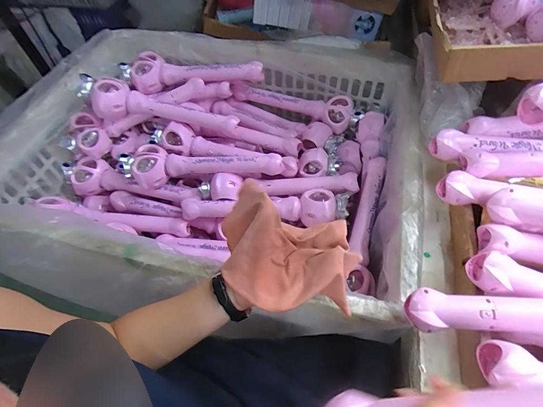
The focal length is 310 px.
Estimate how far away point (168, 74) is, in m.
0.745
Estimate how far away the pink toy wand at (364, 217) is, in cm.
64.4
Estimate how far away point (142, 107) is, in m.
0.696
